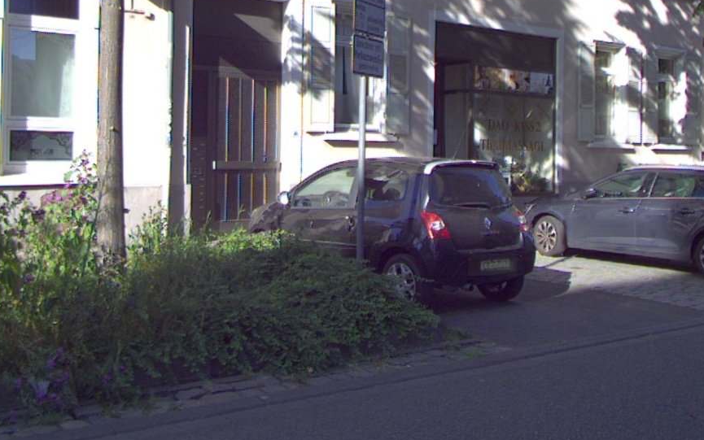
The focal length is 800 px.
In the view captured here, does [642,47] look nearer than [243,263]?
No

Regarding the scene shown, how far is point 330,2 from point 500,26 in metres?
4.55

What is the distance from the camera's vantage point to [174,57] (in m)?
12.3

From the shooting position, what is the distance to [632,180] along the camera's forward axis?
1209 centimetres

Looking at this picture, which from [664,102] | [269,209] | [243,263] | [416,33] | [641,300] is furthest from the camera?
[664,102]

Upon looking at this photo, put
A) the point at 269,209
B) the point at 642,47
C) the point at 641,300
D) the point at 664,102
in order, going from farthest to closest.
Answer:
the point at 664,102 → the point at 642,47 → the point at 269,209 → the point at 641,300

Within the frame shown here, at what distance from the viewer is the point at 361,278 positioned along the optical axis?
6732 mm

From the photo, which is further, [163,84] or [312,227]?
[163,84]

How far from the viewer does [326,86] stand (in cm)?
1415

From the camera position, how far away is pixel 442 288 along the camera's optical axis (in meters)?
8.92

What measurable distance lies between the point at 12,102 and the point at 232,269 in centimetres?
612

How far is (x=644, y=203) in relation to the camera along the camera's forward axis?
39.1ft

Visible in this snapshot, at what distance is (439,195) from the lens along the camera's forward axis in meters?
7.92

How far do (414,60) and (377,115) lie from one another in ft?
4.67

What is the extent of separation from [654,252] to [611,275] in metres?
2.91

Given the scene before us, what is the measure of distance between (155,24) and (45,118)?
218cm

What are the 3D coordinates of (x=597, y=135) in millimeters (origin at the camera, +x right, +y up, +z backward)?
(5707, 1940, -19377)

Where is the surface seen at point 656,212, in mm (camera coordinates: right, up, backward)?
(4197, 123, -11684)

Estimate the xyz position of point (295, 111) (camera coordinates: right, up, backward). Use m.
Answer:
(-0.99, 1.82, -13.85)

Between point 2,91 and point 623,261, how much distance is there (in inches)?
357

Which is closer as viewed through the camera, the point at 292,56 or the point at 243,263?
the point at 243,263

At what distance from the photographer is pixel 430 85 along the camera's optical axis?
1726cm

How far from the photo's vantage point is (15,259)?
5.52 meters
